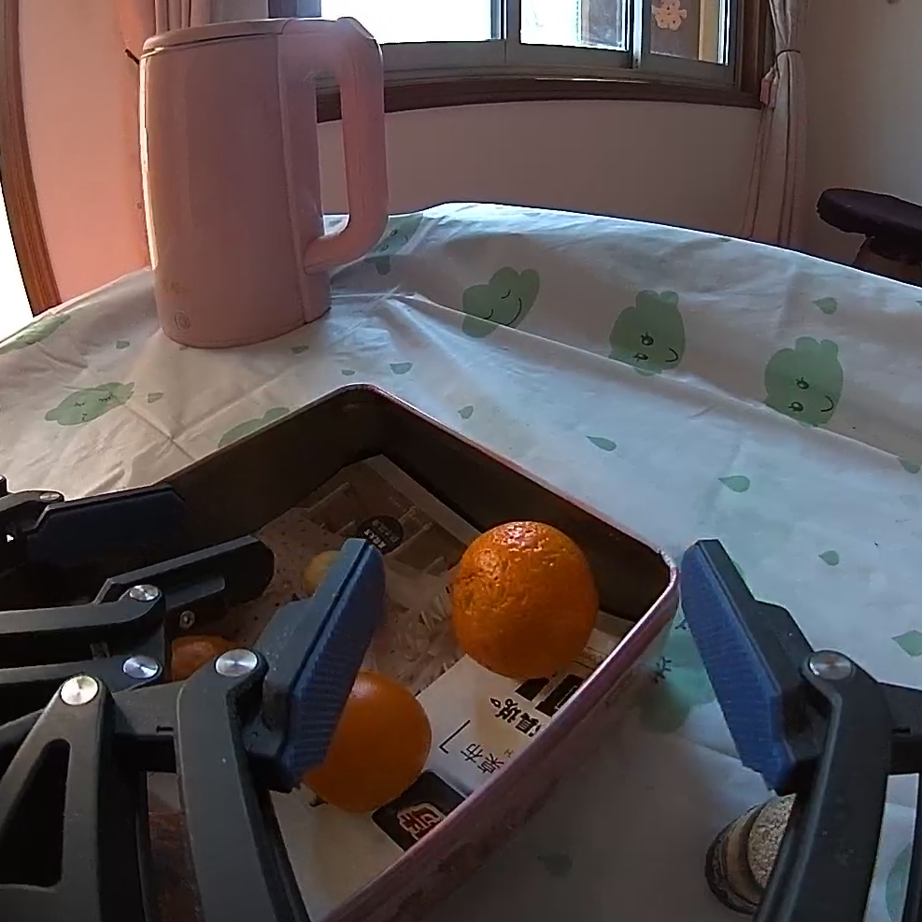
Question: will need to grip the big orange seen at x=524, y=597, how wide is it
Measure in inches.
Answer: 1.6 inches.

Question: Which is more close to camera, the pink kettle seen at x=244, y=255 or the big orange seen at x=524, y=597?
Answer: The big orange.

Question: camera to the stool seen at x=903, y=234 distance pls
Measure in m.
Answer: 1.505 meters.

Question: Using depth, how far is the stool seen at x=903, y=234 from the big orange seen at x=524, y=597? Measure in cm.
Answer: 190.7 centimeters.

